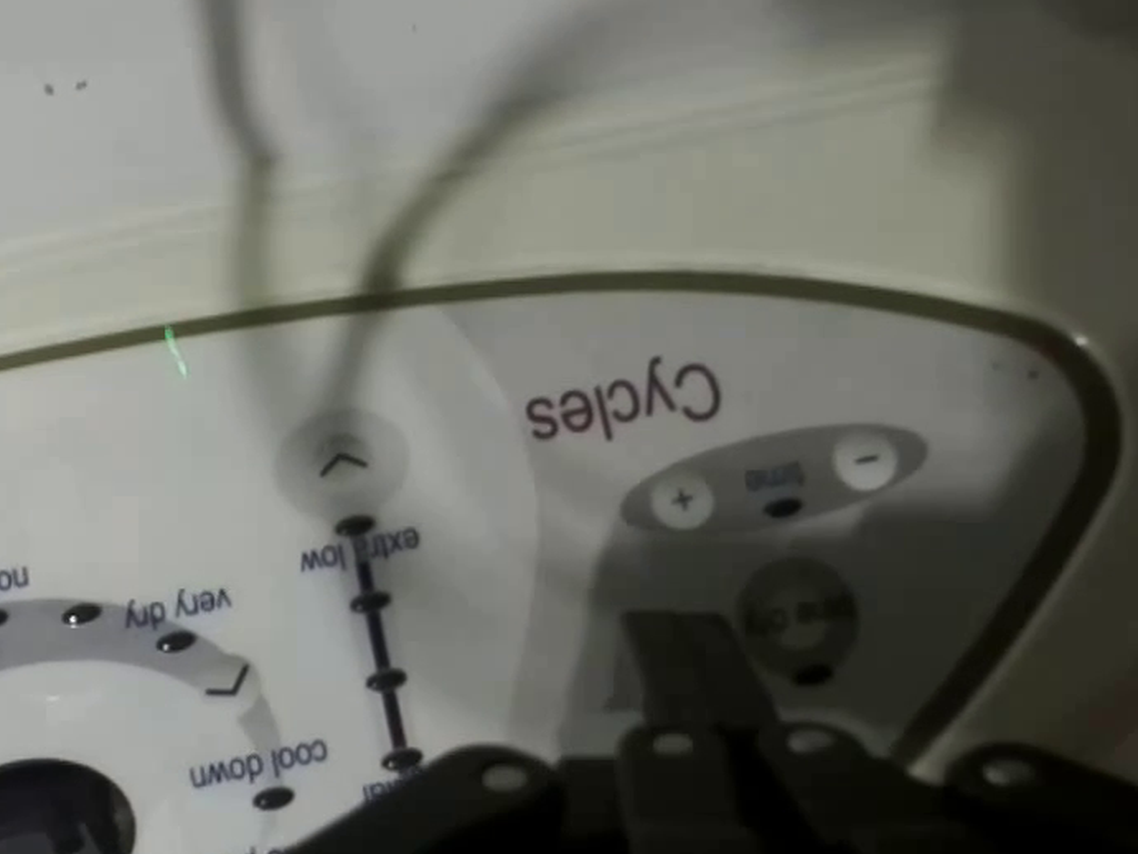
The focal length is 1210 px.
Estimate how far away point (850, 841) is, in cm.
10.6
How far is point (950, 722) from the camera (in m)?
0.192
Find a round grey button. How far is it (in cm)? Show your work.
Position in the image: (800, 610)
Opposite edges: (744, 592), (851, 645)
Apparent size = √((851 - 744)² + (645 - 592)²) = 119 px
Real size ≈ 1.9 cm
Depth = focal length × real size / apparent size = 1210 × 1.9 / 119 = 19.3 cm
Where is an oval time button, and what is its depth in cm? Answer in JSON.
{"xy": [775, 485], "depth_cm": 19.7}
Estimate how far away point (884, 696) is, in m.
0.193
